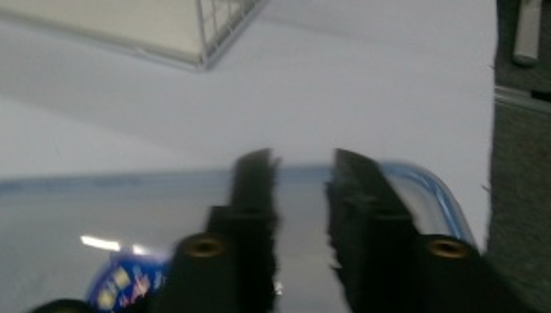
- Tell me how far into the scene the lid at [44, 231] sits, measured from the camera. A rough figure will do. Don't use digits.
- twenty-two centimetres
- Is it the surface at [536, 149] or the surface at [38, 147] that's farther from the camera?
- the surface at [536, 149]
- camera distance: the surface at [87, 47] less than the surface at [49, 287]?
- nope
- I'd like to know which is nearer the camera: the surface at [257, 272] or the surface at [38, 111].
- the surface at [257, 272]
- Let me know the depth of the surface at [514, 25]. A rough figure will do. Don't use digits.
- one hundred fifty-two centimetres
